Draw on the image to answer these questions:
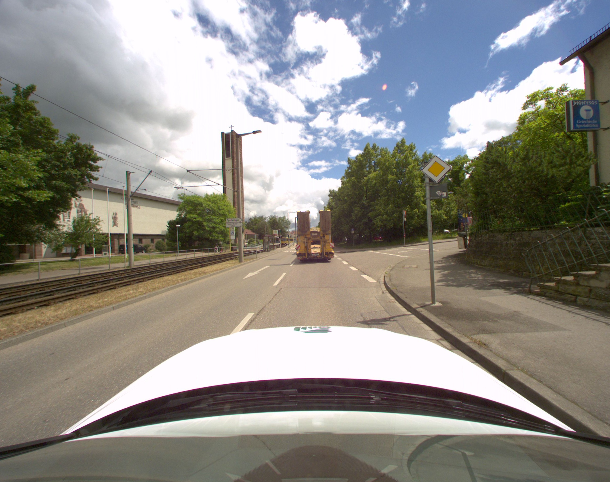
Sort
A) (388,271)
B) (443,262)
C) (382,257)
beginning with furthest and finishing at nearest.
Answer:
1. (382,257)
2. (443,262)
3. (388,271)

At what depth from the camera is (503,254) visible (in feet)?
25.2

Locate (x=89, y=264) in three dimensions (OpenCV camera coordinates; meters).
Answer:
(-17.90, 2.01, 18.55)

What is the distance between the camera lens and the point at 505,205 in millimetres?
7226

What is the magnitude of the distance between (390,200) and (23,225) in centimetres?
3325

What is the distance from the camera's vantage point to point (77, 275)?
43.7 ft

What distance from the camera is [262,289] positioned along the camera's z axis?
7.28 meters

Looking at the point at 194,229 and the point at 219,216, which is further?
the point at 219,216

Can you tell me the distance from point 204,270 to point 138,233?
5894 centimetres

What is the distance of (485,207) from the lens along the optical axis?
8428mm

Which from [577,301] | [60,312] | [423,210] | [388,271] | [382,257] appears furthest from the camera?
[423,210]

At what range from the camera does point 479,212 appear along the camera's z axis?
30.8ft

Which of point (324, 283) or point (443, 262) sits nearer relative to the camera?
point (324, 283)

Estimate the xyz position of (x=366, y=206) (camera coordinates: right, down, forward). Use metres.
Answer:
(7.83, -4.43, 31.04)

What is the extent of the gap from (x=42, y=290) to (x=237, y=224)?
10109 mm

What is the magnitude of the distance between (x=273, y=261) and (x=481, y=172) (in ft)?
44.3

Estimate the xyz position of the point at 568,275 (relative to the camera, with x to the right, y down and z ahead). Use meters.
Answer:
(5.23, 0.72, 4.61)

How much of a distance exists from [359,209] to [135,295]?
28451 mm

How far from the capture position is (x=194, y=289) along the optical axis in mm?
7468

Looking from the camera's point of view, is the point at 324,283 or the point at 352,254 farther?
the point at 352,254

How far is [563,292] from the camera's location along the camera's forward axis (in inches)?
180

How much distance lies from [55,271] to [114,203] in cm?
4856

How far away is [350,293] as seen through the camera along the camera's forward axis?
21.0ft
